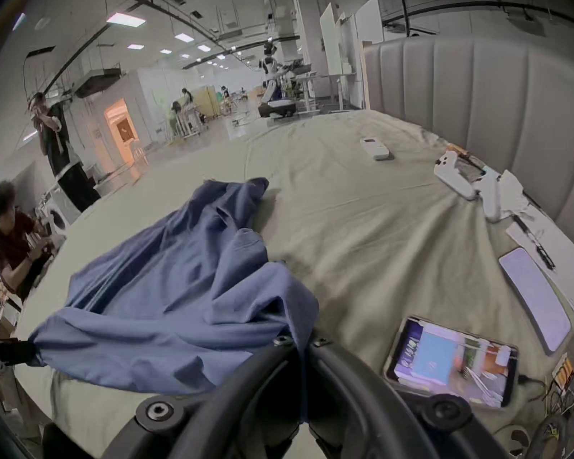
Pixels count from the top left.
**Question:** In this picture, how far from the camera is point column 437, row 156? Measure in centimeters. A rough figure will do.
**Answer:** 40 cm from the camera.

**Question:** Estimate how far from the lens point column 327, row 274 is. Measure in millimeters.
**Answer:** Approximately 234 mm.

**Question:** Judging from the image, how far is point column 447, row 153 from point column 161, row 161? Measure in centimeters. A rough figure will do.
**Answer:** ~465 cm

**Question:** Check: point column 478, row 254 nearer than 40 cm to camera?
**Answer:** Yes.

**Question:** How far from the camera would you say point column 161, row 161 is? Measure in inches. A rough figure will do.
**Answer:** 144 in or so.

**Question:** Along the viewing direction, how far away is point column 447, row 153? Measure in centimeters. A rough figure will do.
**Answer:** Looks like 32 cm.

